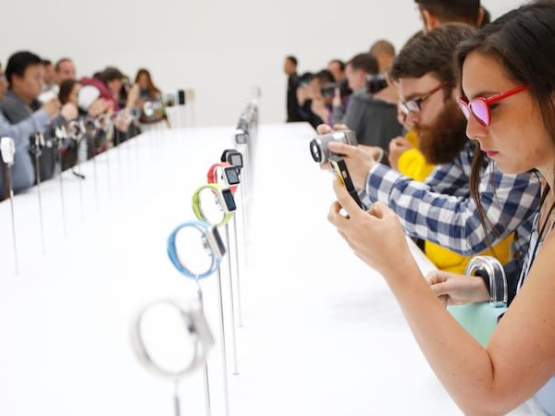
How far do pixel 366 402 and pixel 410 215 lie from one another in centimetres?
57

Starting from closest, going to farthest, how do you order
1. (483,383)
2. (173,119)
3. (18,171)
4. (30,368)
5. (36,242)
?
(483,383)
(30,368)
(36,242)
(18,171)
(173,119)

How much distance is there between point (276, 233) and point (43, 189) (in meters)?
1.40

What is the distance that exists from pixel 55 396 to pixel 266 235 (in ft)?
3.27

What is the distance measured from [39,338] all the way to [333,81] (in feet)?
17.7

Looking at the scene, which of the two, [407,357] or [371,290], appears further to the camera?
[371,290]

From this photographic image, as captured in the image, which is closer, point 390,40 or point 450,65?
point 450,65

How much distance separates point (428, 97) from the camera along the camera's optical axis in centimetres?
157

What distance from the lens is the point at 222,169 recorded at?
1104 mm

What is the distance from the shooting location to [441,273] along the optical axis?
3.96 feet

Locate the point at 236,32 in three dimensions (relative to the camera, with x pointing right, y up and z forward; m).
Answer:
(-0.52, 2.20, 8.97)

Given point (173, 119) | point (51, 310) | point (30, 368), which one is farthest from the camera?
point (173, 119)

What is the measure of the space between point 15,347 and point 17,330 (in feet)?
0.27

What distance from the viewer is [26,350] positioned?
1194mm

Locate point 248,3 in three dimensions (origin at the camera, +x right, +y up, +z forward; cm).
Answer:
(-36, 254, 887)

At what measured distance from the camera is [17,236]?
6.82ft

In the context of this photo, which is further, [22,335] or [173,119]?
[173,119]

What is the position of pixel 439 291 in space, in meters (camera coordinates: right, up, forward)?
(0.26, -0.14, 1.17)

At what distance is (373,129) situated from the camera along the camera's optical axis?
3.52m

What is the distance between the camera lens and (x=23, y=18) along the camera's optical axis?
8.74 metres

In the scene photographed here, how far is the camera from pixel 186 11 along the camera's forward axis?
29.1 feet

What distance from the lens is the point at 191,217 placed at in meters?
2.13

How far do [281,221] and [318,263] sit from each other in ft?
1.51
